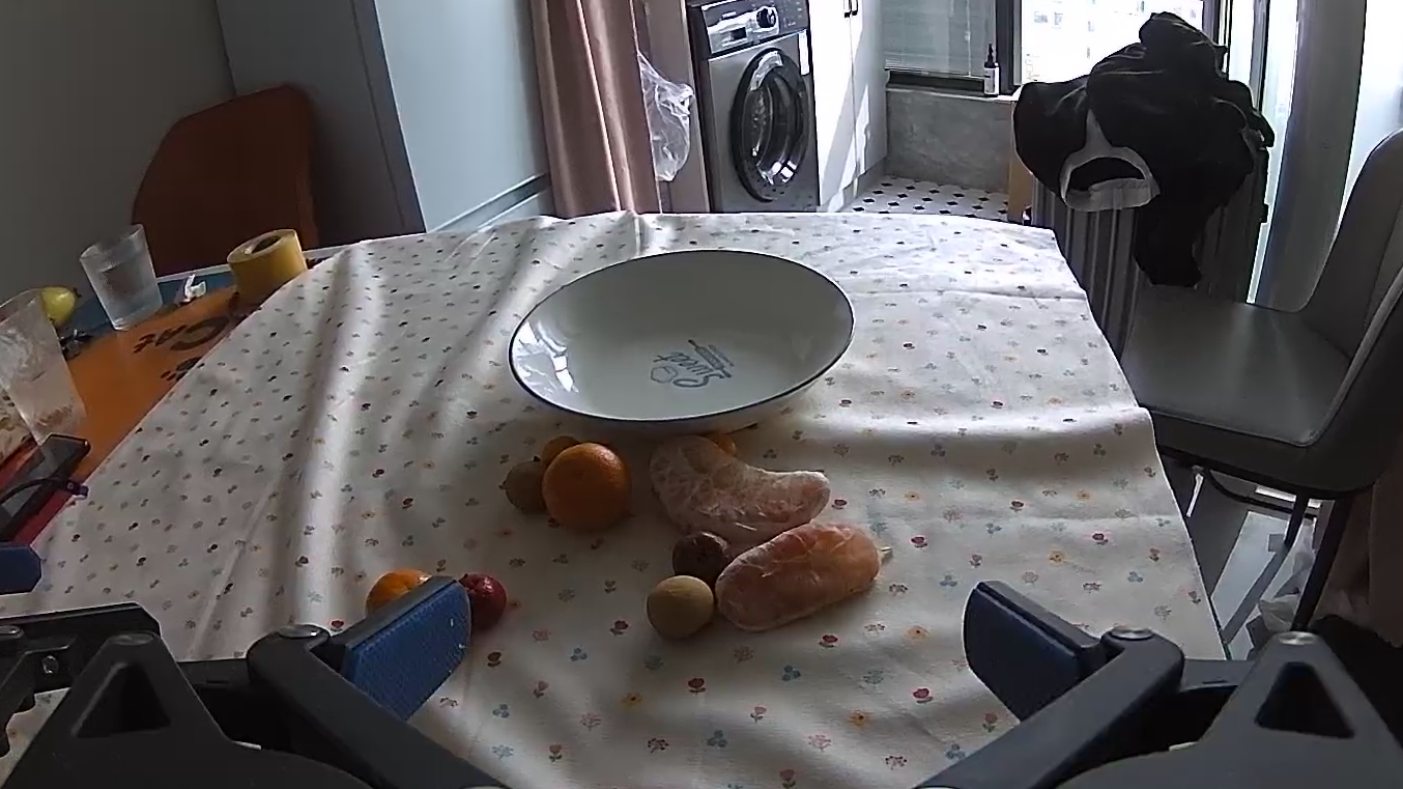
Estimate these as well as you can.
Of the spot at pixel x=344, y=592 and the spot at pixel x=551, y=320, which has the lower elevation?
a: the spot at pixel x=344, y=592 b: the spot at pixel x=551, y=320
a
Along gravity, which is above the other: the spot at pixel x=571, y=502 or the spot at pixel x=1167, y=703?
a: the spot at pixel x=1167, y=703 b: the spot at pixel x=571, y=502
a
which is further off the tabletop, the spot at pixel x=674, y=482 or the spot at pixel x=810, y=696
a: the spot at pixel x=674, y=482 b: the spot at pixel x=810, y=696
a
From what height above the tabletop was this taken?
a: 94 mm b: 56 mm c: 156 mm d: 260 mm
d
